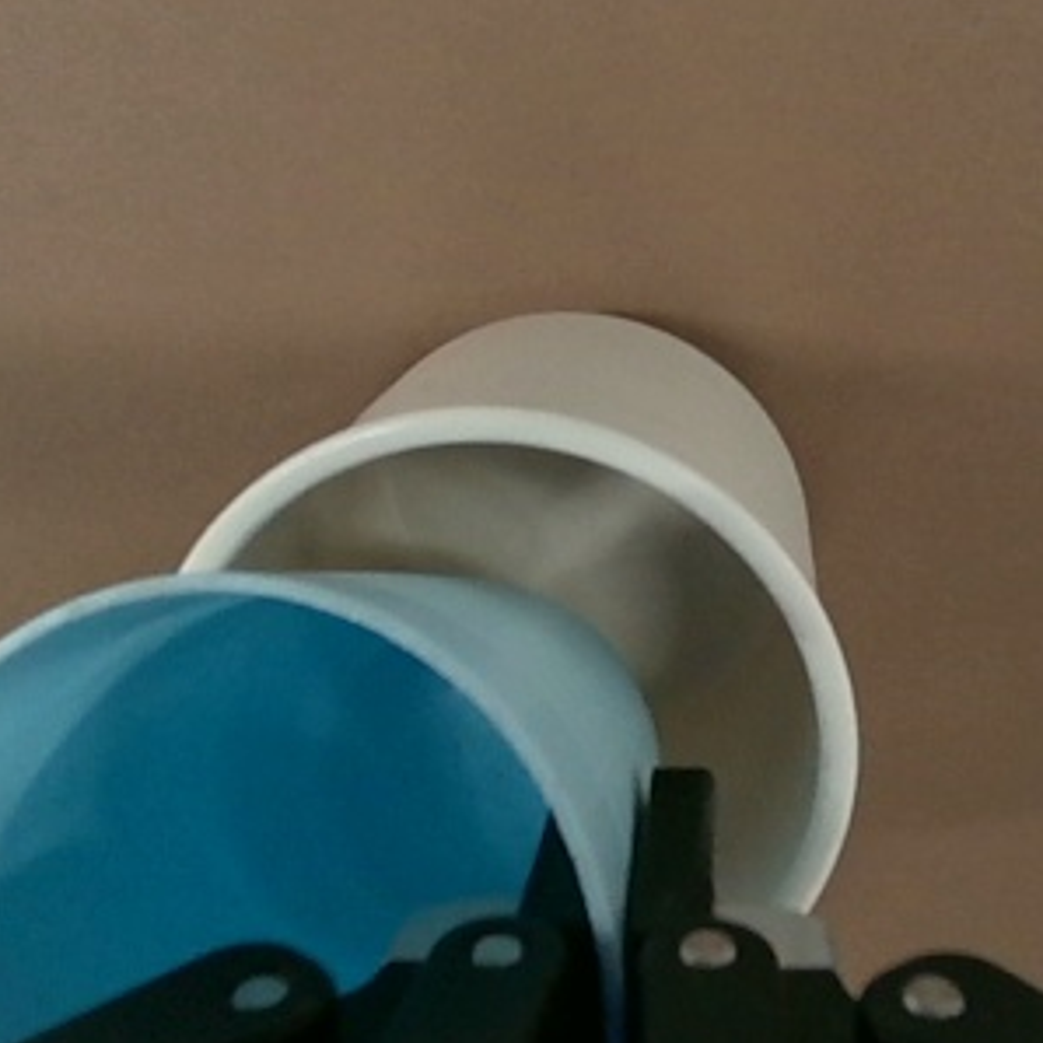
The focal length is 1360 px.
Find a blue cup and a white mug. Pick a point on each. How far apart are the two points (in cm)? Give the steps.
Blue cup: at (222, 866), depth: about 18.2 cm
White mug: at (642, 565), depth: about 24.2 cm
Difference in the image plane: about 6.2 cm
Depth difference = 24.2 - 18.2 = 6.0 cm
Straight-line distance = sqrt(difference in the image plane^2 + depth difference^2) = sqrt(6.2^2 + 6.0^2) = 8.6 cm
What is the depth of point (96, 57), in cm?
24.2
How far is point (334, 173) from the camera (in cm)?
24.6
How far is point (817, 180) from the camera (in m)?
0.25
